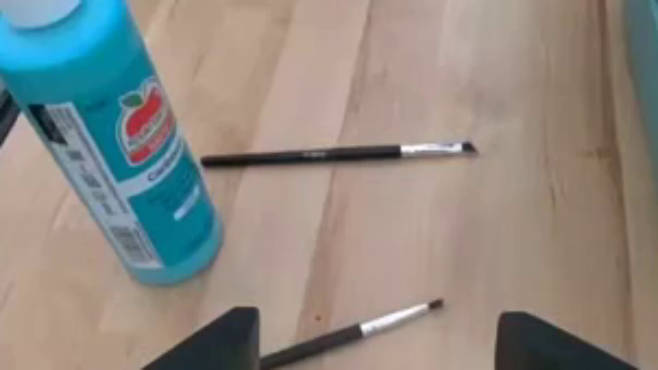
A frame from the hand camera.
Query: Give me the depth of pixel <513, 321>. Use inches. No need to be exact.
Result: ~4 inches
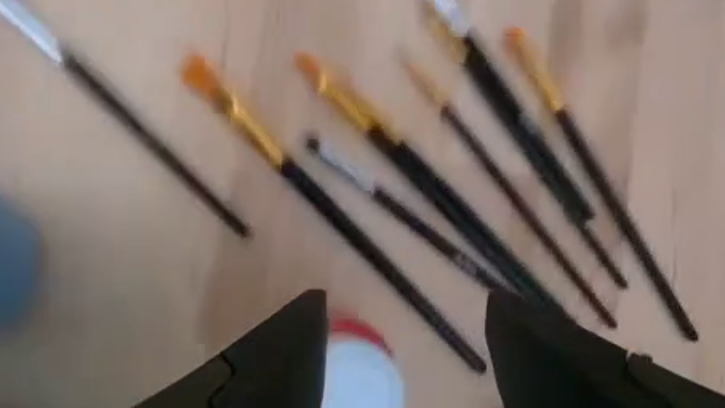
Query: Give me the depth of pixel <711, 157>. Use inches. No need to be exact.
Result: ~10 inches
